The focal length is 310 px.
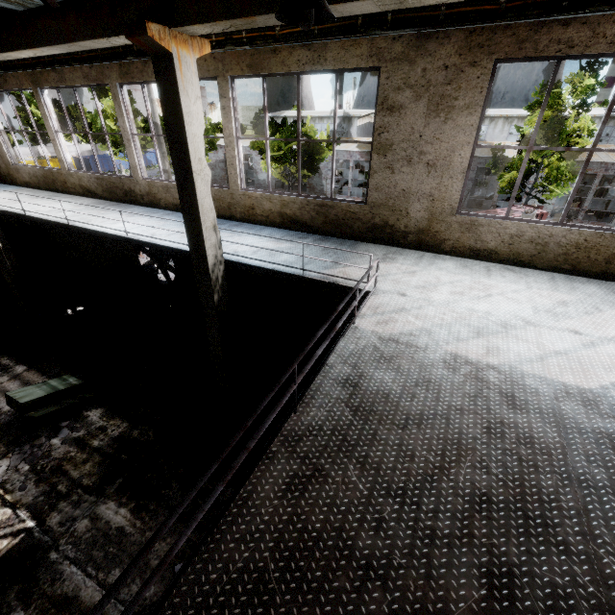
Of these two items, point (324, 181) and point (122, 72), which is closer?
point (122, 72)

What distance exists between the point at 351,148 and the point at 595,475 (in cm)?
2949

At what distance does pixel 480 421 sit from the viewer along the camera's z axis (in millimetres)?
3137

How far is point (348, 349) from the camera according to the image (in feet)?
13.5

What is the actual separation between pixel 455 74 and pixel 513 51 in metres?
0.87

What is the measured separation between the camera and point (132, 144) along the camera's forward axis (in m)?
9.81

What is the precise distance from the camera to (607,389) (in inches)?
139

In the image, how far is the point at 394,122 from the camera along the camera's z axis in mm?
6344

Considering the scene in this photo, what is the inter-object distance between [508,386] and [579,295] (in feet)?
11.0

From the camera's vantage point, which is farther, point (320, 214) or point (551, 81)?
point (320, 214)

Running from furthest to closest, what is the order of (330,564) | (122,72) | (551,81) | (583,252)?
(122,72), (583,252), (551,81), (330,564)

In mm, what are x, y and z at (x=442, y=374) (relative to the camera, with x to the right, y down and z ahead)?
(1634, 809, 3723)

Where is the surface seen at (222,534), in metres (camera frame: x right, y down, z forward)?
(-0.62, 1.67, 2.26)

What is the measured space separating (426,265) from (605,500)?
4761 millimetres

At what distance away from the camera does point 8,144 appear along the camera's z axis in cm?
1320

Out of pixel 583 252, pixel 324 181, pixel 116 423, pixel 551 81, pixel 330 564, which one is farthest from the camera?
pixel 324 181

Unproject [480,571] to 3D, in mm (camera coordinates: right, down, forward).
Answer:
(1175, 1788, 2084)

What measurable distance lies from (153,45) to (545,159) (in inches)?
896

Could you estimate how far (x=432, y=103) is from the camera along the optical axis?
5.92m

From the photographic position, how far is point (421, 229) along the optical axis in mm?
7062

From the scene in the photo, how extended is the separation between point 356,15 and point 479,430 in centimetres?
725

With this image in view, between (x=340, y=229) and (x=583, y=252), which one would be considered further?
(x=340, y=229)

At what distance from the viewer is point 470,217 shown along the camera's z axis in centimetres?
652
